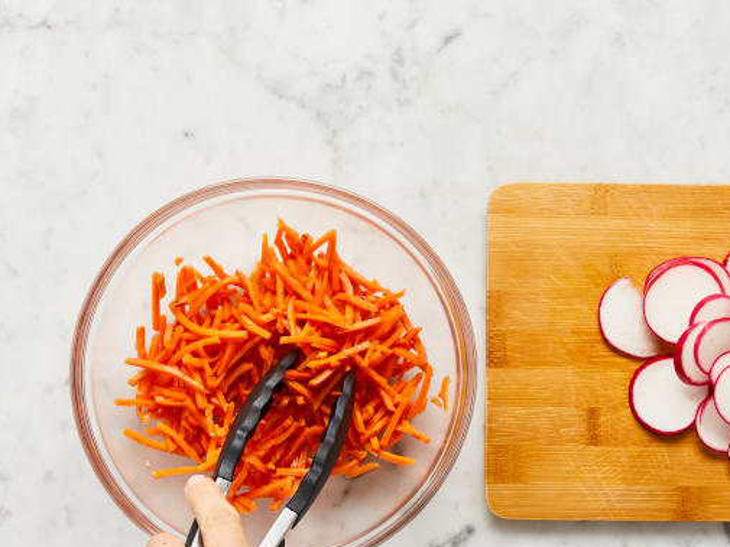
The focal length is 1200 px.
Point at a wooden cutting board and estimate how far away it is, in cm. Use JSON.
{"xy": [681, 478], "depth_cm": 72.4}
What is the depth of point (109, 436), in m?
0.680
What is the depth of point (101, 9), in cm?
72.5
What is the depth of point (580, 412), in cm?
72.0
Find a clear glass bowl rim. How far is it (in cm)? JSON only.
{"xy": [370, 209], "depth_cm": 68.8}
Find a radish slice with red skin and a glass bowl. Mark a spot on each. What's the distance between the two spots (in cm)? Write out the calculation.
Radish slice with red skin: pixel (664, 397), depth ≈ 71.5 cm
Glass bowl: pixel (237, 247), depth ≈ 68.7 cm
Gap across the image ≈ 26.2 cm
Depth gap = 71.5 - 68.7 = 2.8 cm
Distance = sqrt(gap across the image^2 + depth gap^2) = sqrt(26.2^2 + 2.8^2) = 26.3 cm
